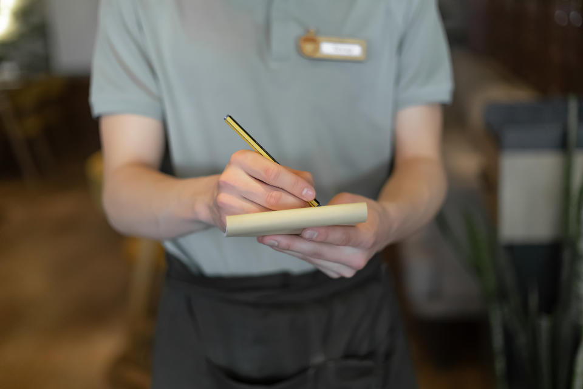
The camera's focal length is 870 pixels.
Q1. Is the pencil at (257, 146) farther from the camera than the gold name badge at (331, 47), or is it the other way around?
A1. The gold name badge, by depth.

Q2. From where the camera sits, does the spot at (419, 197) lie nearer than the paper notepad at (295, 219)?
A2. No.

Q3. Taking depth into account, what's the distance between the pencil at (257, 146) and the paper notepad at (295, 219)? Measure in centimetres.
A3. Close to 11.2 centimetres.

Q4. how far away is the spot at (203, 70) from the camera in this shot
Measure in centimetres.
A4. Its depth is about 103.3 centimetres.

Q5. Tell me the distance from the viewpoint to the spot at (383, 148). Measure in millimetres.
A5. That's 1099 millimetres.

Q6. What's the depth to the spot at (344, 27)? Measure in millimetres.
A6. Close to 1058 millimetres.

